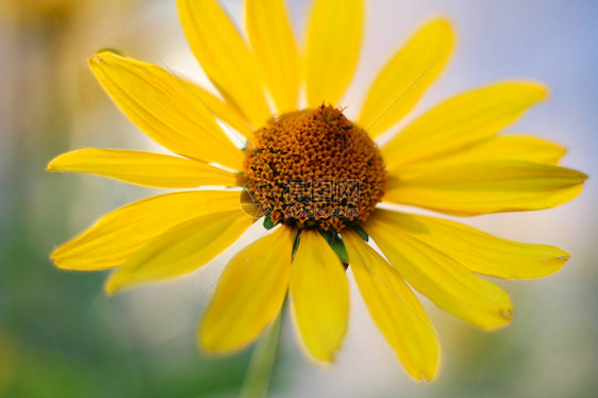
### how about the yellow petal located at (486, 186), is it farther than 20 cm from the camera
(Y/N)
N.

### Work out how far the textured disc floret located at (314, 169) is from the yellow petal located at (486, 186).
~2.4 cm.

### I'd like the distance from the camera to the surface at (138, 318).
~13.9 cm.

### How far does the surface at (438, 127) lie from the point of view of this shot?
~11.6 cm.

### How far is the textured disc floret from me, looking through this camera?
~10.5 cm.

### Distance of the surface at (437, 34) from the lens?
~12.0 cm.

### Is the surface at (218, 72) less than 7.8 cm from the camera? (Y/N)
N.

